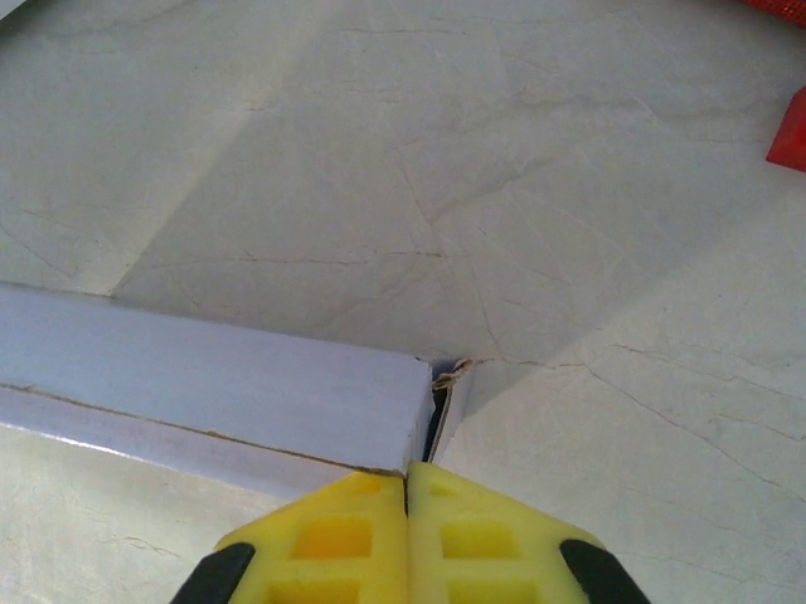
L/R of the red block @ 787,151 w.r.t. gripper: Right
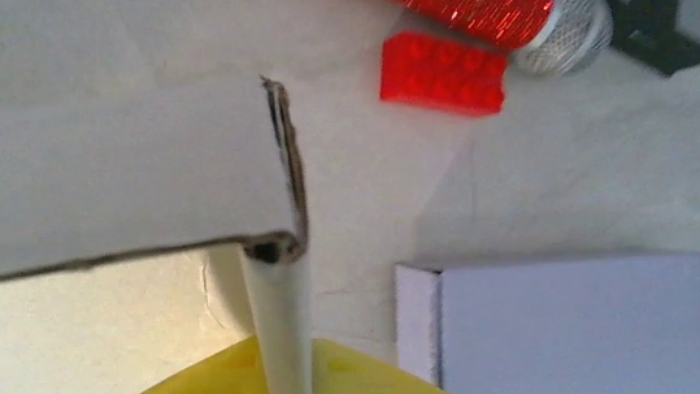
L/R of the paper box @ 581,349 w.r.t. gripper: Right
